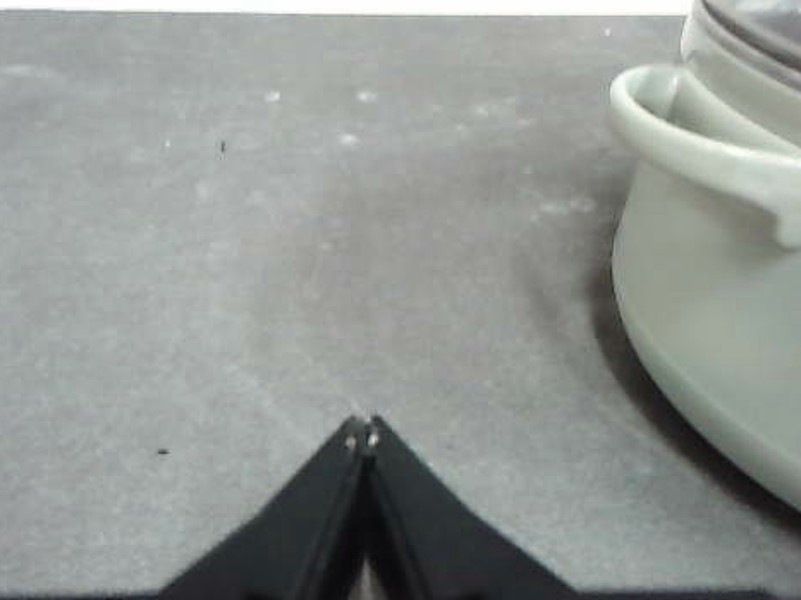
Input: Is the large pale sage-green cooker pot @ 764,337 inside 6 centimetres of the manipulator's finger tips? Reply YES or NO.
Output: NO
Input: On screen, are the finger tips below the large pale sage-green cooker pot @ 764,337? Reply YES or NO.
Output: YES
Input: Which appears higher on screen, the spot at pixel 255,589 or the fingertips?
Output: the fingertips
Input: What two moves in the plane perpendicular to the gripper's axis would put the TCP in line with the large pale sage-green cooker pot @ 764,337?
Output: right 11.4 centimetres; down 2.1 centimetres
